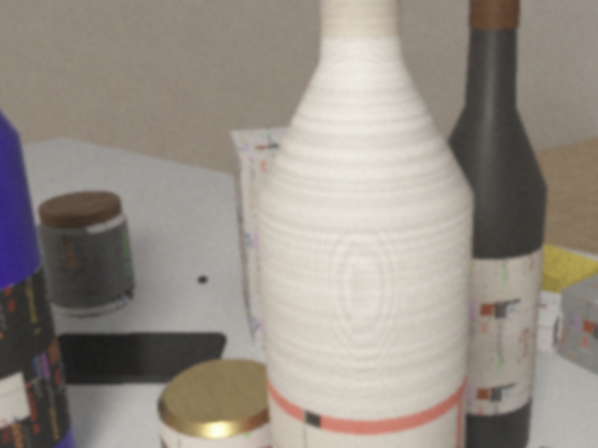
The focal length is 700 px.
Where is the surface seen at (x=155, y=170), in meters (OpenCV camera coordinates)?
(-0.242, -0.091, 1.222)

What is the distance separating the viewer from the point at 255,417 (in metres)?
0.33

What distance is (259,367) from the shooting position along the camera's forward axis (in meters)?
0.37

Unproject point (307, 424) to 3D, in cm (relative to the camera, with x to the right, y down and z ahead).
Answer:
(0.4, 8.0, 28.1)

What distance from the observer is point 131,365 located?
0.60m

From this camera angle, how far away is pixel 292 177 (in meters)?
0.26

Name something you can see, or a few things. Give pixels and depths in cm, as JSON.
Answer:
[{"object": "phone", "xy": [135, 356], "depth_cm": 61.8}, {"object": "jar", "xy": [85, 253], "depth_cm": 68.4}]

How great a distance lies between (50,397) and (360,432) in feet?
0.82

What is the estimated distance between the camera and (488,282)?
1.392 feet

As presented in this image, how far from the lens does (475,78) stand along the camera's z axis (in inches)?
16.14

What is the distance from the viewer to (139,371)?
595 mm

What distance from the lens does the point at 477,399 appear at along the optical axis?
0.45 metres

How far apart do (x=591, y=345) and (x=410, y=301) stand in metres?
0.37
